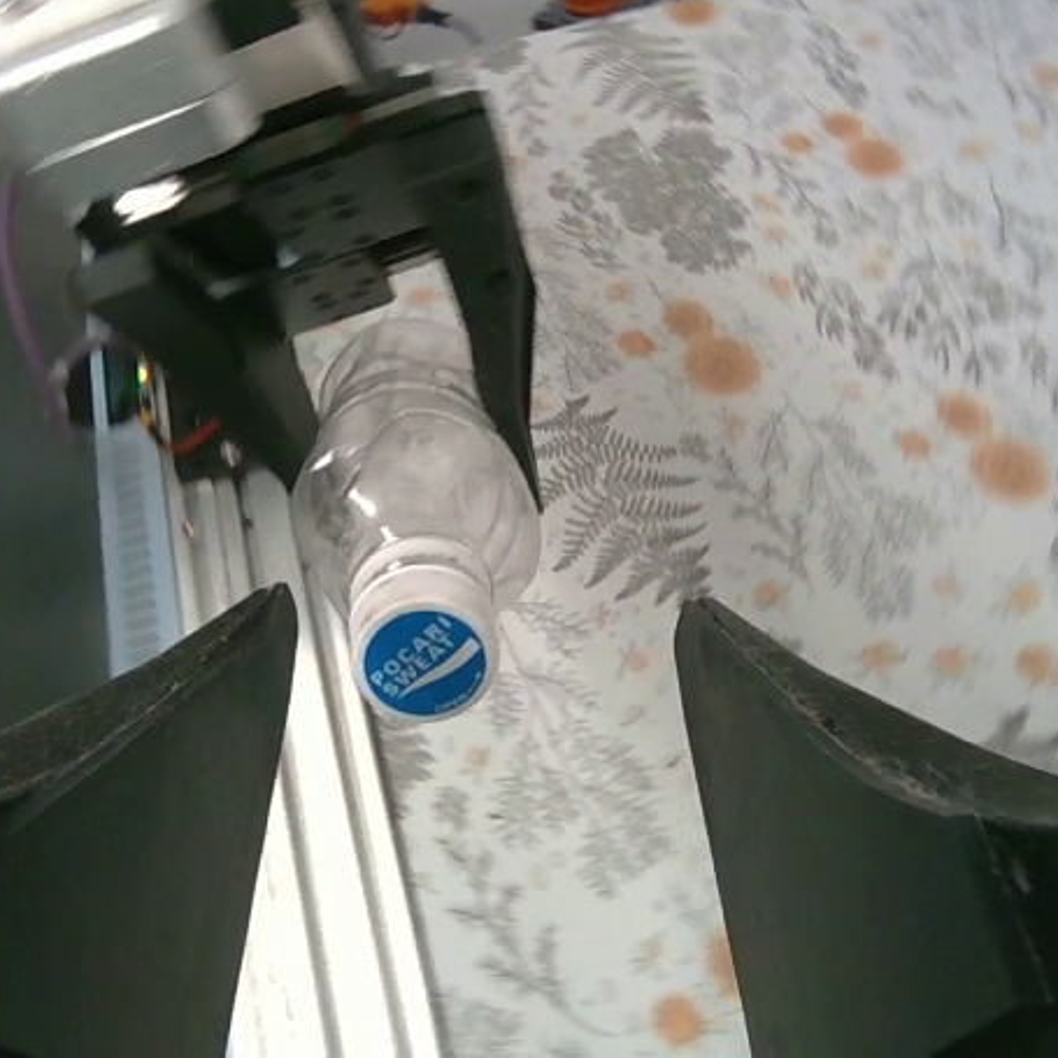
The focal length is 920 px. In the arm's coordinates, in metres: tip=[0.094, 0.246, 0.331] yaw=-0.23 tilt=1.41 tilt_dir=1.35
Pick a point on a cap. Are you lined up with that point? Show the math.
Cap: at (422, 649)
Where the gripper would land if lowered vertically: (534, 892)
Gap right in the picture: about -0.016 m
Gap up in the picture: about 0.008 m
Picture right, in the arm's axes = (cos(yaw), sin(yaw)) = (cos(-0.23), sin(-0.23)) = (0.974, -0.228)
Picture up, in the arm's axes = (-sin(yaw), cos(yaw)) = (0.228, 0.974)
Move = gap right * picture right + gap up * picture up = -0.016 * (0.974, -0.228) + 0.008 * (0.228, 0.974) = (-0.014, 0.011) m
New position = tip + move = (0.094, 0.246) + (-0.014, 0.011) = (0.080, 0.257) m
Distance to move = sqrt((-0.014)^2 + 0.011^2) = 0.018 m
Lined up (within 0.02 m)? 0.018 < 0.02, so yes
